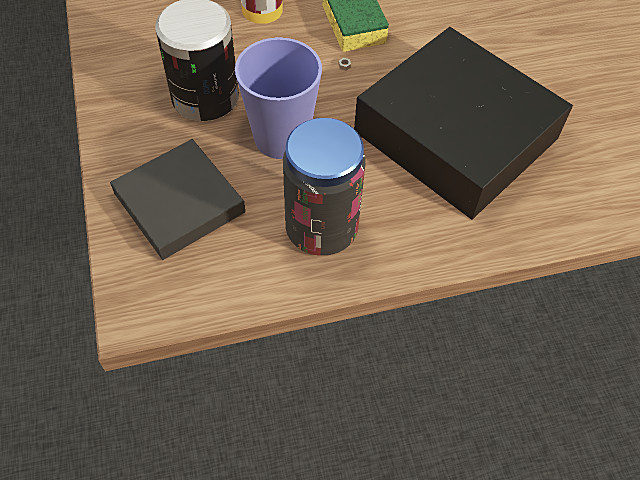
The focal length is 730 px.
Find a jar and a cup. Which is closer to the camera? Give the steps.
Jar: pixel (323, 185), depth ≈ 60.2 cm
Cup: pixel (278, 79), depth ≈ 74.8 cm
Depths: 60.2 < 74.8
Answer: jar
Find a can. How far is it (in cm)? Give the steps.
Location: (198, 58)
Opposite edges: (164, 65), (234, 55)
Size in pixels = √((234 - 164)² + (65 - 55)²) = 71 px
Physical size ≈ 7.0 cm
Depth = focal length · physical size / size in pixels = 730 · 7.0 / 71 = 72.0 cm
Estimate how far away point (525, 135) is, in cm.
71.3
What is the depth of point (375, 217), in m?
0.724
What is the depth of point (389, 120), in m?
0.721
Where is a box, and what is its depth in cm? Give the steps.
Location: (460, 120)
Opposite edges: (396, 67), (528, 166)
Size in pixels = √((528 - 396)² + (166 - 67)²) = 165 px
Physical size ≈ 17.0 cm
Depth = focal length · physical size / size in pixels = 730 · 17.0 / 165 = 75.2 cm
